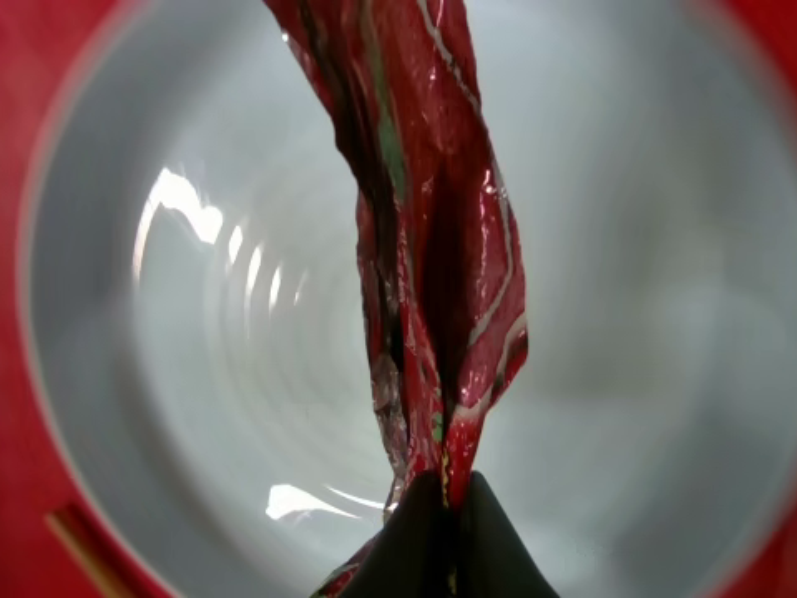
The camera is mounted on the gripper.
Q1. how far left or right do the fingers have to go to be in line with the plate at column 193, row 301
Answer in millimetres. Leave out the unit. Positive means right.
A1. -68

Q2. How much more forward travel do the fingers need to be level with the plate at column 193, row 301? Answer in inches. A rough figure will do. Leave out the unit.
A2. 2

